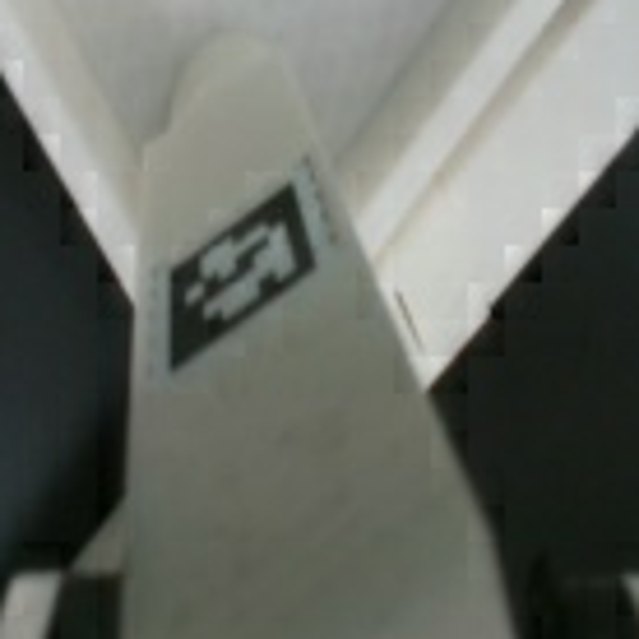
- From where the camera stands, is point <451, 238> or point <20, 507> closer?
= point <451, 238>
- From where the camera stands, is point <618, 173> or point <386, 266> closer?
= point <386, 266>
- For this image, determine the depth of point <25, 483>. (in cm)
= 19.6
- What is the distance between the camera and point <67, 206>? (in cm)
= 18.0
- Based on this photo, what's the distance between point <57, 210> and point <451, 238>? (in cm)
= 9.6
- What's the distance from my viewpoint to point <57, 210>? (in cm)
= 18.0
- Tell me how far it is between point <67, 206> and point <618, 173>. (in cm)
= 14.3
